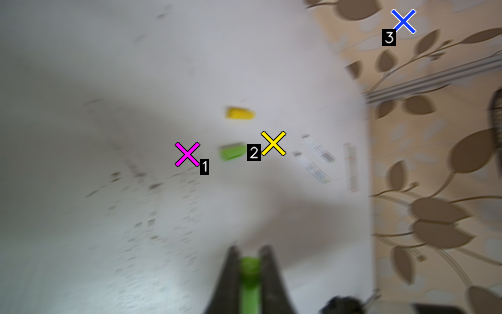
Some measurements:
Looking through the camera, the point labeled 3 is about 48.0 cm away.
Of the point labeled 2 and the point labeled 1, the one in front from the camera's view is the point labeled 1.
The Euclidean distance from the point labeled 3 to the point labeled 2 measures 53.2 cm.
